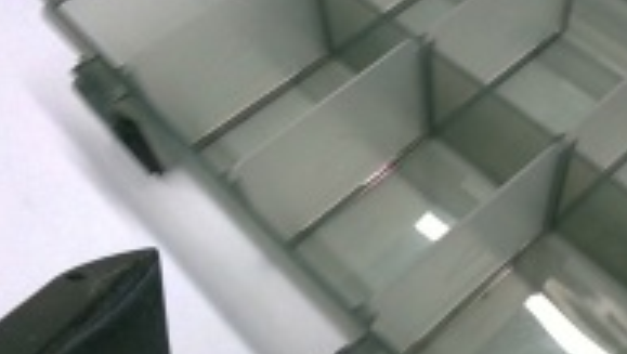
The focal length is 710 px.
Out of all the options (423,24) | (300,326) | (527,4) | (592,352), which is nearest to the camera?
(592,352)

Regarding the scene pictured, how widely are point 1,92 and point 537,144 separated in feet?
0.608

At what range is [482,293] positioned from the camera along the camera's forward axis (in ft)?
0.606

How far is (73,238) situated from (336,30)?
0.101 m

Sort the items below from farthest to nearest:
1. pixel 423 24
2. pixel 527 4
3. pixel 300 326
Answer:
pixel 423 24 → pixel 527 4 → pixel 300 326

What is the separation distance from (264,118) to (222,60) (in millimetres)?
26

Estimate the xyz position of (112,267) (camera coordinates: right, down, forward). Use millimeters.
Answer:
(-23, 11, 87)

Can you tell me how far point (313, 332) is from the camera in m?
0.189

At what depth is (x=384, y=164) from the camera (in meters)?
0.212

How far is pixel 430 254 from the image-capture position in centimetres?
15.0

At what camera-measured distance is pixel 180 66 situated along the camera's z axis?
20.8 centimetres

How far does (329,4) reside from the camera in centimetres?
21.8

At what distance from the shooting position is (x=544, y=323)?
0.582ft

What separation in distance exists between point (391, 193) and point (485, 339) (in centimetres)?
5.3

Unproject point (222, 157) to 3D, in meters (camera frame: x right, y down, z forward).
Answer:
(-0.027, -0.006, 0.228)

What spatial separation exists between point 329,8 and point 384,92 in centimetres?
4.3

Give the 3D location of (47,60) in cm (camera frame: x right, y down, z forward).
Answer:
(-9.1, -4.0, 26.7)

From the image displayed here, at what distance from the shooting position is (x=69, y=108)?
0.252 metres

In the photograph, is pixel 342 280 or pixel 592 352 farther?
pixel 342 280

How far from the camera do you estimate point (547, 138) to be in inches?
6.47

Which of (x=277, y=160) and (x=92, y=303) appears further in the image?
(x=277, y=160)

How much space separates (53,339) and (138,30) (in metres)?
0.183

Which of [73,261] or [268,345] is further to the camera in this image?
[73,261]
